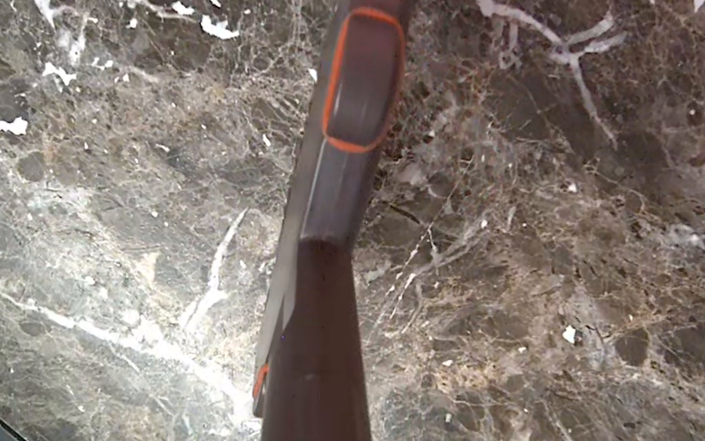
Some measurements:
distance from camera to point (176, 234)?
31.7 centimeters.
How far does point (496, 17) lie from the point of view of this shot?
29.9 centimeters.
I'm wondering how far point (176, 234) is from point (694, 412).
27.7 centimeters.
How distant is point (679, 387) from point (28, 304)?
35.0 centimeters.
